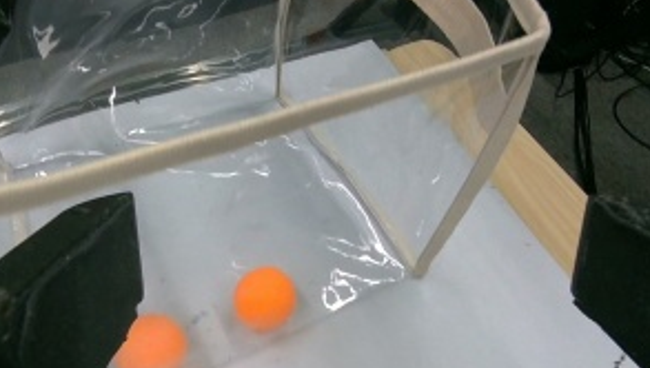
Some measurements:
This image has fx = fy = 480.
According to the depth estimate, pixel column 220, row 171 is 38.3cm from the camera.
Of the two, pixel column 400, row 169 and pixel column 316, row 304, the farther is pixel column 400, row 169.
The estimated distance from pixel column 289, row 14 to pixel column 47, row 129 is 21.3cm.
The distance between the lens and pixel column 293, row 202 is 37.8cm.
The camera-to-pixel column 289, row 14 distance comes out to 35.5cm.
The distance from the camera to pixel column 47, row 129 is 37.9cm.
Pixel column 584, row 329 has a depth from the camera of 35.1cm.
